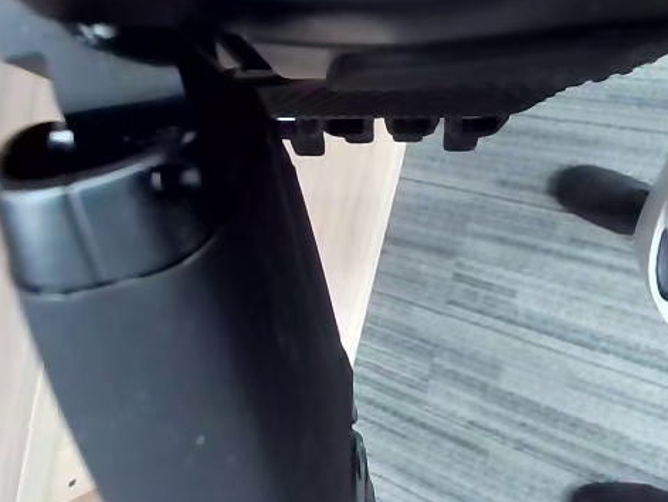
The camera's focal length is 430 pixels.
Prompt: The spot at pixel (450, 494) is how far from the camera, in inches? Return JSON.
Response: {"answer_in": 25.1}

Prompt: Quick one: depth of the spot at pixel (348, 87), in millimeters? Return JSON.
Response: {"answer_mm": 68}

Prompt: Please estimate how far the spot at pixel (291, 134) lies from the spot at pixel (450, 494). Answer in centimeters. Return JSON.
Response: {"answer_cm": 67.4}

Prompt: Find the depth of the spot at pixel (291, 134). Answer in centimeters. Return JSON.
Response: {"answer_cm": 11.6}

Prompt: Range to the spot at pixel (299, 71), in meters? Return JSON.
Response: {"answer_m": 0.063}

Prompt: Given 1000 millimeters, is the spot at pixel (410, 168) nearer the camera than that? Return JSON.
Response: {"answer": true}

